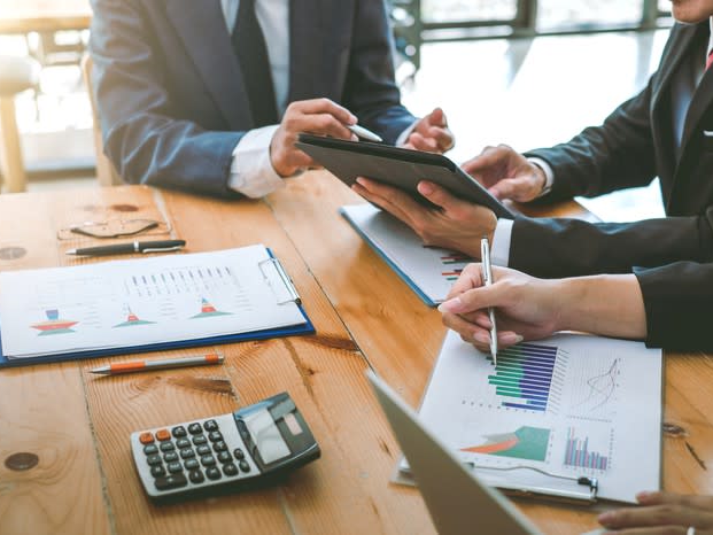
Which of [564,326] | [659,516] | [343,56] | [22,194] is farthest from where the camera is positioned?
[343,56]

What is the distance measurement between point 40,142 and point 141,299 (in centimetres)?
410

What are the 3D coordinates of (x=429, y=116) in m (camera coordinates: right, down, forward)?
(0.14, -0.28, 1.62)

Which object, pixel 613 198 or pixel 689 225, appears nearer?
pixel 689 225

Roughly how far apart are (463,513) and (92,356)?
56 centimetres

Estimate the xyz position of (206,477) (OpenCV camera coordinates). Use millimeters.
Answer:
(-129, 180, 755)

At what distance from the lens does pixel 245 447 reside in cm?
79

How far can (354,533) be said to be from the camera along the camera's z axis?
0.71 meters

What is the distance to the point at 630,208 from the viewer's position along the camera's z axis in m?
3.74

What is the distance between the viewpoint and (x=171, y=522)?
72cm

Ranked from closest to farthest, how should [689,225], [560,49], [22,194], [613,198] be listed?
[689,225]
[22,194]
[613,198]
[560,49]

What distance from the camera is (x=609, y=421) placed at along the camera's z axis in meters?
0.85

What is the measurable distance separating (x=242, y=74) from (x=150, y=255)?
68 centimetres

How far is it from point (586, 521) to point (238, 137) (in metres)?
1.03

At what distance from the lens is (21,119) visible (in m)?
5.29

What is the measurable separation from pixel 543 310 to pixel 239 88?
97 centimetres

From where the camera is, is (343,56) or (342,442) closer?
(342,442)

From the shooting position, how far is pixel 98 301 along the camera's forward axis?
3.62ft

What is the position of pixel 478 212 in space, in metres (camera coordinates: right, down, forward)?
(0.17, -0.08, 1.22)

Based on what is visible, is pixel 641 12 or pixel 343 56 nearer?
pixel 343 56

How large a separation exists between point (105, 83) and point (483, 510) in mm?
1388

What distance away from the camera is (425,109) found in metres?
5.33

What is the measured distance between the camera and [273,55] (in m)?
1.90
